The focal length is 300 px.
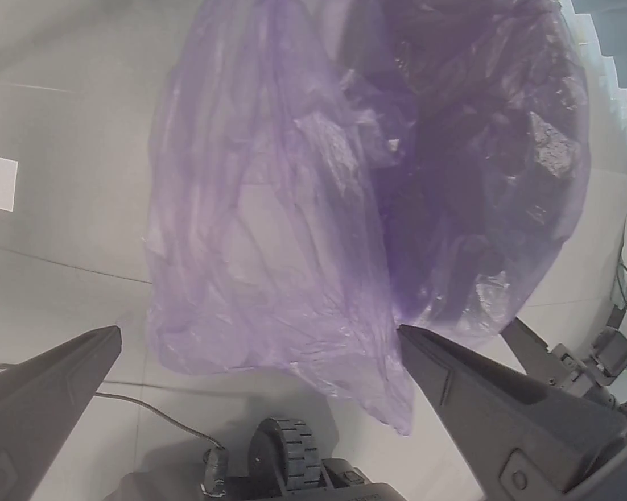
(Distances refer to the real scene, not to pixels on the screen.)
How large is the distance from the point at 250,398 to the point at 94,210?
1.220 ft

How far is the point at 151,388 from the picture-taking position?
38.7cm

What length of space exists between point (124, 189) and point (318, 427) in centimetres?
53.9

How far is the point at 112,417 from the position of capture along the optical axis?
1.245 feet

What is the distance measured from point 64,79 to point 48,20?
74 millimetres

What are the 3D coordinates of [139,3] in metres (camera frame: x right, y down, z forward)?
(-0.177, -0.259, 0.205)

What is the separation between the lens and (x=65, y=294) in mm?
290

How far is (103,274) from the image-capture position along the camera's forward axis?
30.2cm

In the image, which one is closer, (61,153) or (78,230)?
(61,153)

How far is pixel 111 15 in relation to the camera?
0.646 feet

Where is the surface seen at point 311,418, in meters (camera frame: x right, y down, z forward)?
(0.006, 0.314, 0.531)

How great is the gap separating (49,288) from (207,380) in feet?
0.846

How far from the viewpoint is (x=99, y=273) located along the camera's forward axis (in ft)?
0.982

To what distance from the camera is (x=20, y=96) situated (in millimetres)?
187

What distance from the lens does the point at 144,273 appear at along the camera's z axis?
0.321 meters

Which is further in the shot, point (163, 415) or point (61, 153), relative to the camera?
point (163, 415)

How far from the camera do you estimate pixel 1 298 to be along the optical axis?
0.255 m

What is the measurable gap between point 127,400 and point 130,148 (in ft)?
1.221

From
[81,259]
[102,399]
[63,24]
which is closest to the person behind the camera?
[63,24]

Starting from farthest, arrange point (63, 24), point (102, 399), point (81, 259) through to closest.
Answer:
point (102, 399) → point (81, 259) → point (63, 24)

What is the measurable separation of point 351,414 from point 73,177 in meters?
0.615

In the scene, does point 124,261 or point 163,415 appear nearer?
point 124,261

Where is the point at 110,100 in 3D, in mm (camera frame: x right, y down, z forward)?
(-212, -154, 235)
